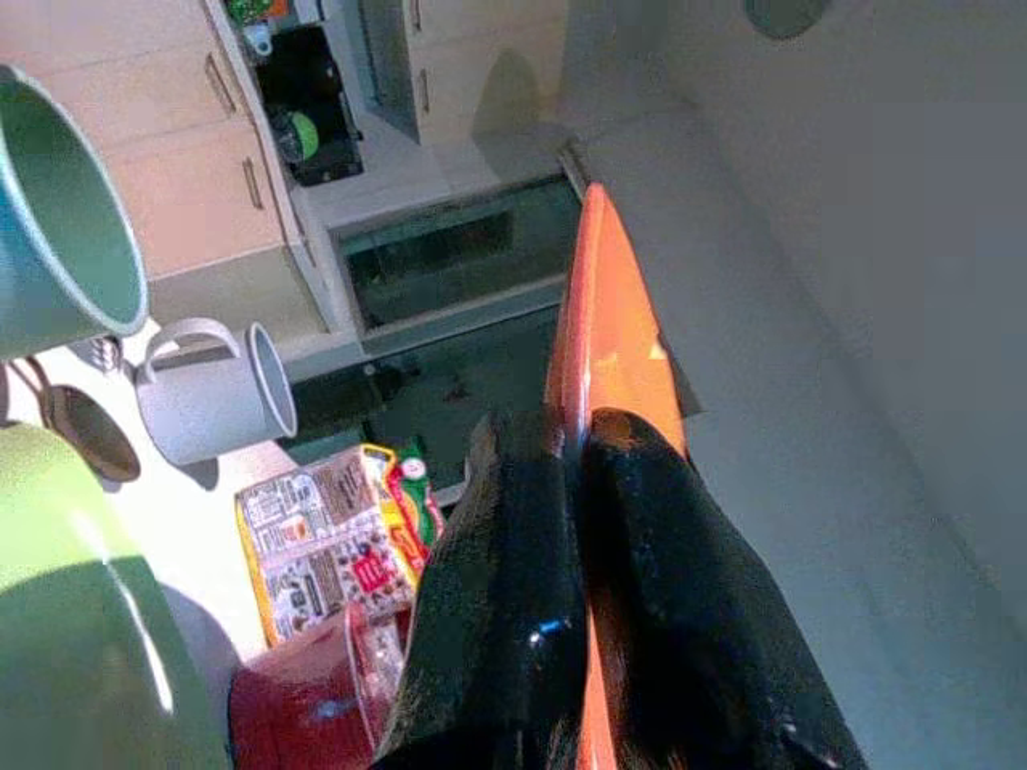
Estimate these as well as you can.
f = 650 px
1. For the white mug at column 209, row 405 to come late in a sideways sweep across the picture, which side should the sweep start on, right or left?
right
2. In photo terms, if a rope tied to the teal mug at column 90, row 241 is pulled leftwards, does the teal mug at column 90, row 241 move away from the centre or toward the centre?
away from the centre
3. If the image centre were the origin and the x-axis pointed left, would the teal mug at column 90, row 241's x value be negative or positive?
positive
